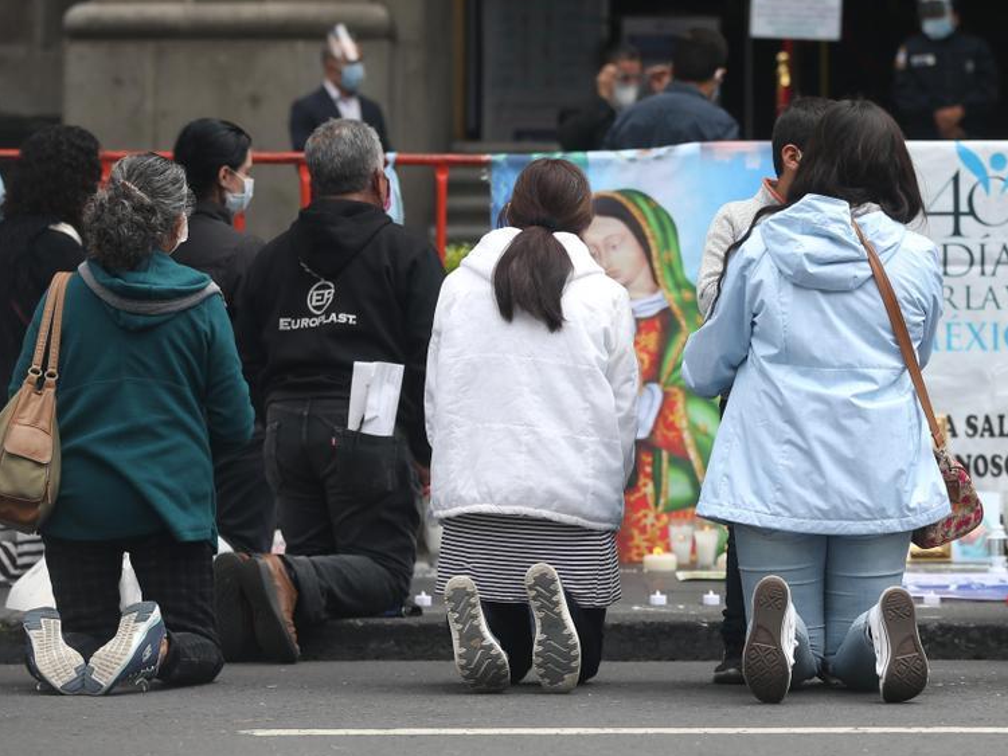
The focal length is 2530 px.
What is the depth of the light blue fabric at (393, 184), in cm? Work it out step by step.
Endpoints: (390, 152), (397, 223)
Physical size ≈ 30.7 cm
Size in pixels = sqrt((397 - 390)^2 + (223 - 152)^2) = 71 px
Distance = focal length * physical size / size in pixels = 2530 * 30.7 / 71 = 1094.0 cm
